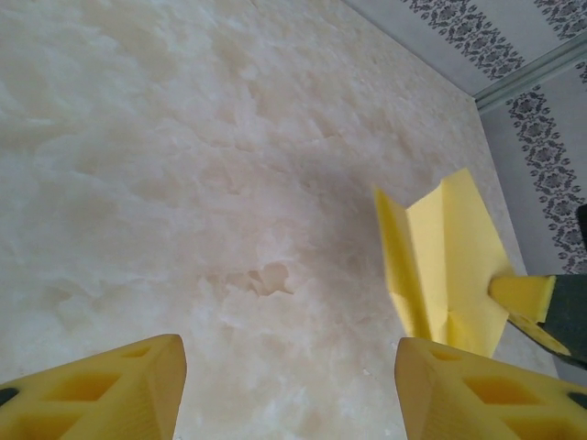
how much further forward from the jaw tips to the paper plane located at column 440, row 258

About 163 mm along the axis.

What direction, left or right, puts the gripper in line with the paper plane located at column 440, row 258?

The answer is right.

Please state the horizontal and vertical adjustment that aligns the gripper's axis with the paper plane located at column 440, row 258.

You'd move 113 mm to the right and 70 mm down.

